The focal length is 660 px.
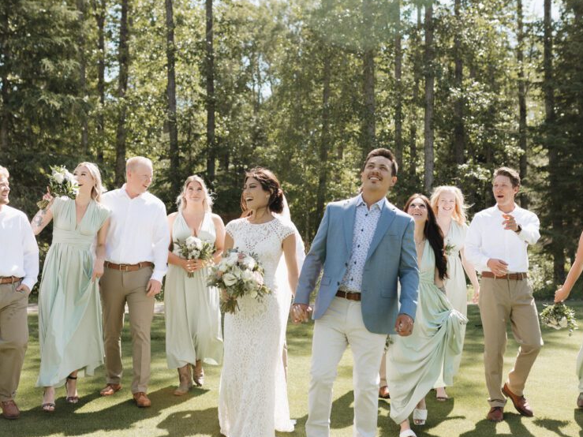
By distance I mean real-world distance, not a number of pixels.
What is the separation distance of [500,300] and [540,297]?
11667 mm

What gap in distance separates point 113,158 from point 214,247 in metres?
22.7

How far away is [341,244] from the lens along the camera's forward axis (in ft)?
15.4

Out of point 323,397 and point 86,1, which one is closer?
point 323,397

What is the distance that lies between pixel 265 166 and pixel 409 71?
22.6ft

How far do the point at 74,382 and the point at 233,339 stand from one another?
7.68 feet

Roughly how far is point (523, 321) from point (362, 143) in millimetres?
17542

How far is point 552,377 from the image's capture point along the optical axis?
829 cm

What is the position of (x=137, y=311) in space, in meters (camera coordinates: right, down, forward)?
(-1.52, 0.92, 6.50)

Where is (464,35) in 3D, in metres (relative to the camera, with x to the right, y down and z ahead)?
(5.80, -6.16, 22.18)

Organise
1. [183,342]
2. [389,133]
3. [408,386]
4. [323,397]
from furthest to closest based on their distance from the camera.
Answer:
1. [389,133]
2. [183,342]
3. [408,386]
4. [323,397]

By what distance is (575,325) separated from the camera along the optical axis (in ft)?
23.2

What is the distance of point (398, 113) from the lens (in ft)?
80.7

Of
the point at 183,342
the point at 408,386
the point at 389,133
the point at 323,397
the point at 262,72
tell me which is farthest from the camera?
the point at 262,72

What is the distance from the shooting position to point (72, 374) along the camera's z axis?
21.5 feet

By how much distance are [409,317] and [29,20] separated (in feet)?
57.6

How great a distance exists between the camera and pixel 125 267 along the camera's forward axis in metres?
6.53

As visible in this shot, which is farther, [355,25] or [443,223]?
[355,25]

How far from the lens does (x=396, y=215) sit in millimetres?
4651

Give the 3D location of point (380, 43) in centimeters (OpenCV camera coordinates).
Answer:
(324, -635, 2391)

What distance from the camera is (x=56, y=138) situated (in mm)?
20093

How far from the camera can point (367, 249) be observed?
185 inches

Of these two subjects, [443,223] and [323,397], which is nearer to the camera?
[323,397]
